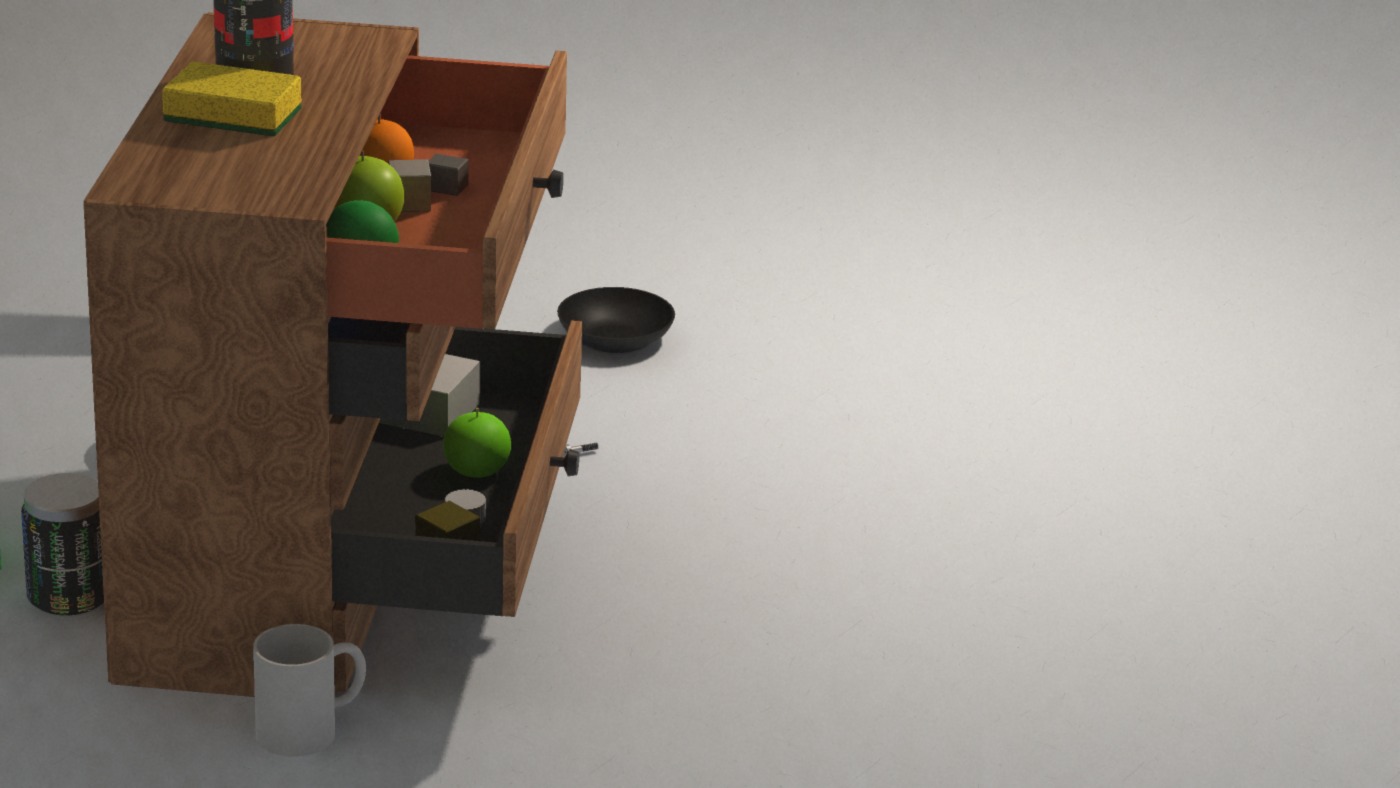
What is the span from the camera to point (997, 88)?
4796 millimetres

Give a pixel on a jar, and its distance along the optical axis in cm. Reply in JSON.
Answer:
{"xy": [63, 544], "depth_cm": 343.4}

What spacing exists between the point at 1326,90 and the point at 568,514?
162.3 centimetres

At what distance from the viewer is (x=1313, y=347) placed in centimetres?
411.7

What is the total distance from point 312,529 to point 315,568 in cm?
4.3

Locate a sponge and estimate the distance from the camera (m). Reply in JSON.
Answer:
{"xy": [232, 98], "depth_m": 3.269}

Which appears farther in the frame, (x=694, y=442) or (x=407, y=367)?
(x=694, y=442)

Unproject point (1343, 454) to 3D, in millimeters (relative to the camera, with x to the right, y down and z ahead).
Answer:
(724, 68, 3880)

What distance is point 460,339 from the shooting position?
12.047 ft

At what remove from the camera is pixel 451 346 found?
144.76 inches

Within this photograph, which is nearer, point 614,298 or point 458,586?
point 458,586

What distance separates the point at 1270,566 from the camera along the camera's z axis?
365.3 centimetres

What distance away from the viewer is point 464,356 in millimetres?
3681

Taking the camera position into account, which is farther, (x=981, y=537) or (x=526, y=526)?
(x=981, y=537)

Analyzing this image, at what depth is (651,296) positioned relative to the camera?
4.097 meters

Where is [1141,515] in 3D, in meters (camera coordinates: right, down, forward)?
(0.479, 0.132, 3.740)

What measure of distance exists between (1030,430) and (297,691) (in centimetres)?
103.4

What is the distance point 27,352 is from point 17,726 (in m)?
0.789

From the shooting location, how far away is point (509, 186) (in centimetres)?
321.6
